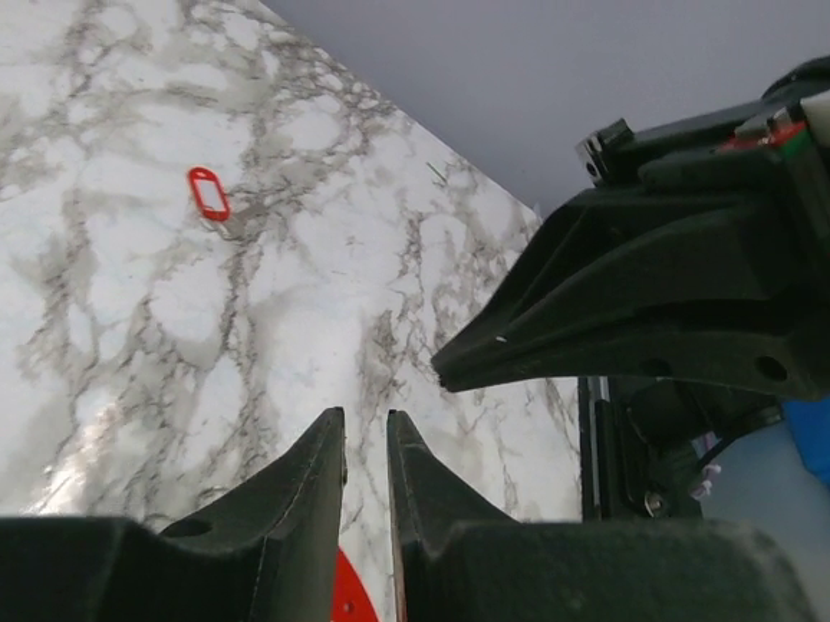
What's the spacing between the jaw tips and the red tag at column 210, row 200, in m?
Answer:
0.295m.
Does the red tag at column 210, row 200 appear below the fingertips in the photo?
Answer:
No.
